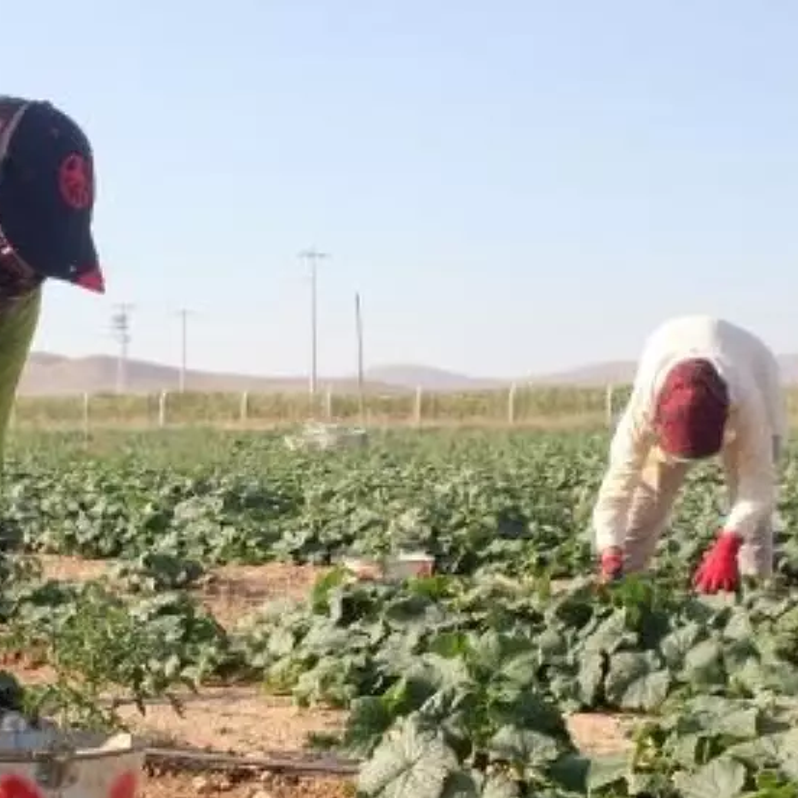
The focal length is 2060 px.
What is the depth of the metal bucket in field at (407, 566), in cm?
915.6
